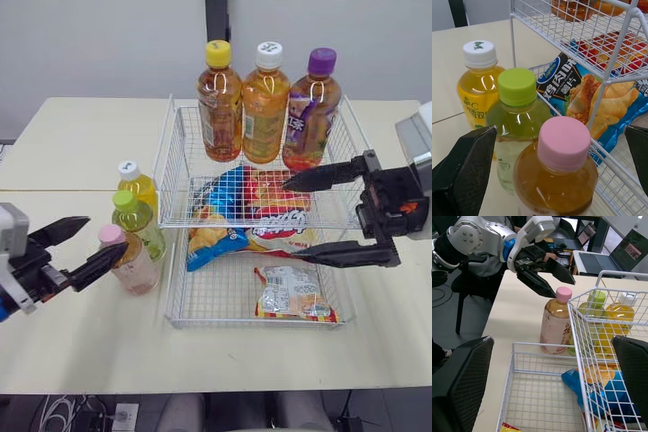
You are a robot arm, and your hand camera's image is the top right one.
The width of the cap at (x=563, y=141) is 2.7 centimeters.
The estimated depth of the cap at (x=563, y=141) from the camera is 10.0 centimeters.
